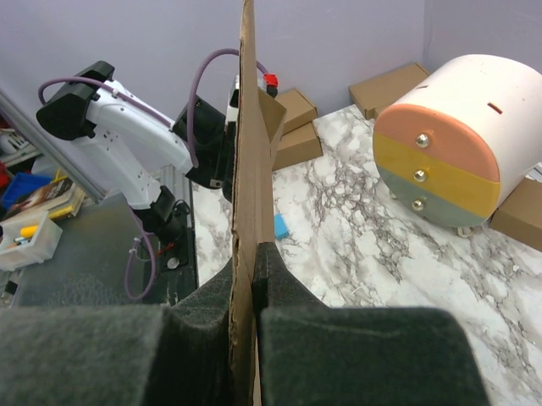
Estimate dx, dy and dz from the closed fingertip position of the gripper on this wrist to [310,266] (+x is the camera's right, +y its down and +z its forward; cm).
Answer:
(8.1, 10.5, 51.1)

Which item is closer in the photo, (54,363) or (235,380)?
(54,363)

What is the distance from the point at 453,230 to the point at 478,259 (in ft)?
0.225

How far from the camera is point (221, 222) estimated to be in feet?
2.653

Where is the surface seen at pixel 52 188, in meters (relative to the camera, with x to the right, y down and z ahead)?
(-0.679, -0.051, 1.016)

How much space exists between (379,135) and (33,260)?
3.072ft

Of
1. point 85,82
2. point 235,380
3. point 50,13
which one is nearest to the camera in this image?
point 235,380

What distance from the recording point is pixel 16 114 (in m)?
0.792

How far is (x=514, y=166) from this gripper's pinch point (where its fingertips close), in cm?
47.8

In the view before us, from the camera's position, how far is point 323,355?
0.031 meters

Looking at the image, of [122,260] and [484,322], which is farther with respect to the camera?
[122,260]

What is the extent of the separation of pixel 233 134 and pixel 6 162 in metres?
2.598

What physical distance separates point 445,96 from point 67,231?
3.308 feet

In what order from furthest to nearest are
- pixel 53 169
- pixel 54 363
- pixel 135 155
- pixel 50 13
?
pixel 53 169 > pixel 135 155 > pixel 50 13 > pixel 54 363

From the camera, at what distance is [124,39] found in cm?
75.6

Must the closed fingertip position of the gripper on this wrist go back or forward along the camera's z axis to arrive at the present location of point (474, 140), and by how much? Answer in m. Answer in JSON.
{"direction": "forward", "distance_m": 0.292}

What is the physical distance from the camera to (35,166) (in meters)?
2.303

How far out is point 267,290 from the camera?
3.46 inches

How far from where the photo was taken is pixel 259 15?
30.83 inches

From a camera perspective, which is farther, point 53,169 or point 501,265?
point 53,169

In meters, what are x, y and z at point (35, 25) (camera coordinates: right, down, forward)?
(-0.504, -0.381, 0.702)

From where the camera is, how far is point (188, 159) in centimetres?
55.0

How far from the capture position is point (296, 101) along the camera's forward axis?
2.876ft

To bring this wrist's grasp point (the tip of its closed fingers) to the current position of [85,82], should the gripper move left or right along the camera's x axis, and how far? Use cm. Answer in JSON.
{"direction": "left", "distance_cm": 27.7}

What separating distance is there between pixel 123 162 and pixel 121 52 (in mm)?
330

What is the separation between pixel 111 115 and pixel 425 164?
0.502 metres

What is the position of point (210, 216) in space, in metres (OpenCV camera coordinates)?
(-0.155, 0.031, 0.833)
